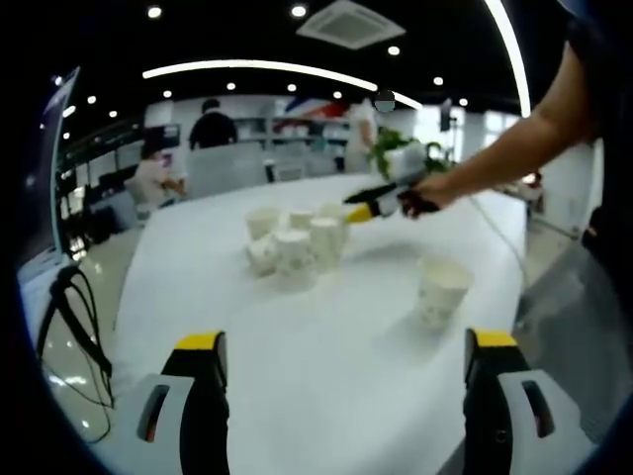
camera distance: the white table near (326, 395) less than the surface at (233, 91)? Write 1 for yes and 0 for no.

1

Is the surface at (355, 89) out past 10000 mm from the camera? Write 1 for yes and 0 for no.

0

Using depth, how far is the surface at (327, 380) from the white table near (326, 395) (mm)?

18 mm

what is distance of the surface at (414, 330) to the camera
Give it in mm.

248 mm

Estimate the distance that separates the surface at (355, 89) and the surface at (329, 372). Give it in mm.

7323 mm

